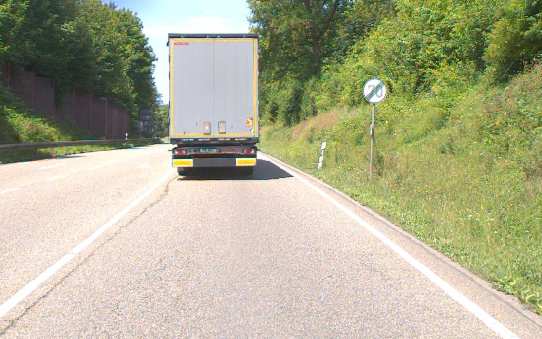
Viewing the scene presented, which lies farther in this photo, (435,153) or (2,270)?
(435,153)

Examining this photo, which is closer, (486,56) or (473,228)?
(473,228)

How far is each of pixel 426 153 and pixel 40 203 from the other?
27.6ft

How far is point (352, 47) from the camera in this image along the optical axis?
5396cm

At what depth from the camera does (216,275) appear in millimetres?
8232

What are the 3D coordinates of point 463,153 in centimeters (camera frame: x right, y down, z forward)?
(402, -32, 1653)

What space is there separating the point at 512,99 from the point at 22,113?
41822mm

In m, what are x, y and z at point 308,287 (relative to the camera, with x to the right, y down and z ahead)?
(0.36, 1.07, 7.60)

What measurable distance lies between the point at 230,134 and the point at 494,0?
25.2 ft

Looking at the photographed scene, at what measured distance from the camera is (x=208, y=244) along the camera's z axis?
402 inches

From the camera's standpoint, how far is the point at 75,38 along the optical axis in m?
63.1

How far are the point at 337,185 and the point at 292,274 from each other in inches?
448

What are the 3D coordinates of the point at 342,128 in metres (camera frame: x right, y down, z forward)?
(3.12, -1.71, 34.65)

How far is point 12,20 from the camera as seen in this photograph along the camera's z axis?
38396mm

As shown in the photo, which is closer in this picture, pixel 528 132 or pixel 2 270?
pixel 2 270

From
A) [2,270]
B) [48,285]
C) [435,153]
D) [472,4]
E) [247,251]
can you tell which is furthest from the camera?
[472,4]

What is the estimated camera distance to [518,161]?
44.2 feet

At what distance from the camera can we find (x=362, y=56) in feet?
155

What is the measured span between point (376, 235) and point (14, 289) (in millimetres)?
5286

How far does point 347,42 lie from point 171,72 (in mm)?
34849

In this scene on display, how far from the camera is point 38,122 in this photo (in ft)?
172

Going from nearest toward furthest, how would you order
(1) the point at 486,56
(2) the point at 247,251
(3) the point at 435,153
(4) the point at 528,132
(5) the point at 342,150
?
(2) the point at 247,251, (4) the point at 528,132, (3) the point at 435,153, (1) the point at 486,56, (5) the point at 342,150

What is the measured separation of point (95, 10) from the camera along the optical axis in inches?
3079
